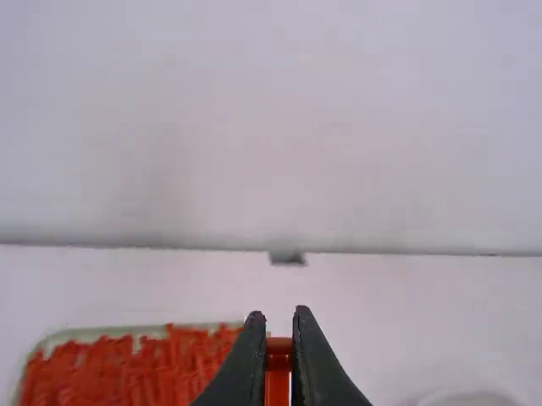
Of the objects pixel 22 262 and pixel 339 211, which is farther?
pixel 339 211

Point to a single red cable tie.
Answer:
(277, 377)

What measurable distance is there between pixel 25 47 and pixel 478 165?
0.67m

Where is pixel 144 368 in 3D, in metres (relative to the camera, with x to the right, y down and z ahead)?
(-0.140, 0.170, 0.343)

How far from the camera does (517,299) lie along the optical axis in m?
0.68

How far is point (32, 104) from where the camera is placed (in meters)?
0.35

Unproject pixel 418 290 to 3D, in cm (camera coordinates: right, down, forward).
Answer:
(25.6, 15.4, 60.0)

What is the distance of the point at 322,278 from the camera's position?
1.797 feet

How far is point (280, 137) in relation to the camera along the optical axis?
0.45 meters

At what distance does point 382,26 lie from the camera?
1.285 feet

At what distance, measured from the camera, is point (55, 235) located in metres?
0.45

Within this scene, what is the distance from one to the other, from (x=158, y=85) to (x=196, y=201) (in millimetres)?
171

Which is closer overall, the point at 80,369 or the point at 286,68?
the point at 80,369

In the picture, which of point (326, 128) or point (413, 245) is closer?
point (326, 128)

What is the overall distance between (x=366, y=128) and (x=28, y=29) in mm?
403

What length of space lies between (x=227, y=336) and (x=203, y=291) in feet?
0.26

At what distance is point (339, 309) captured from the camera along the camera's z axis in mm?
508

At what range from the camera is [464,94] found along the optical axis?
485 mm
